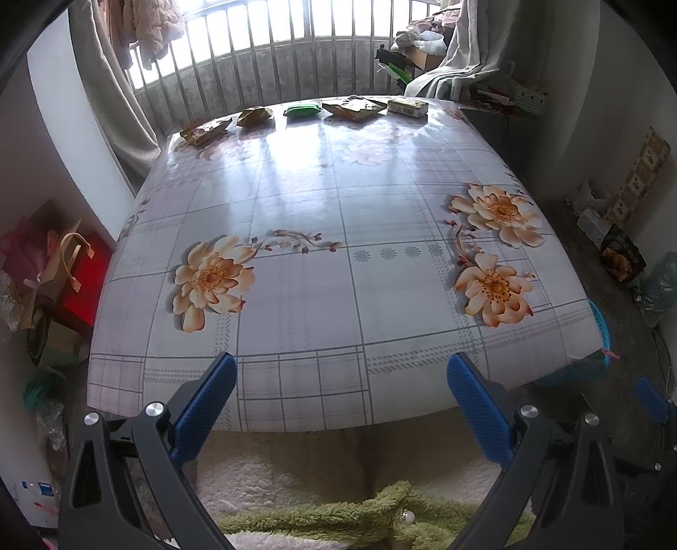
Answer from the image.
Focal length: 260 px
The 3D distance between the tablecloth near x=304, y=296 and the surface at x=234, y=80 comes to two thousand one hundred fifteen millimetres.
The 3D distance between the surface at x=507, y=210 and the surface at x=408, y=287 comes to one hundred ninety-one millimetres.
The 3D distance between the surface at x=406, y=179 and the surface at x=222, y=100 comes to two thousand fifty-seven millimetres.
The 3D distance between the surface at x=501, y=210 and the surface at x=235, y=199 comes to three hundred thirty-two millimetres.
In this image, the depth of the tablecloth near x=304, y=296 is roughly two hundred fifteen millimetres.
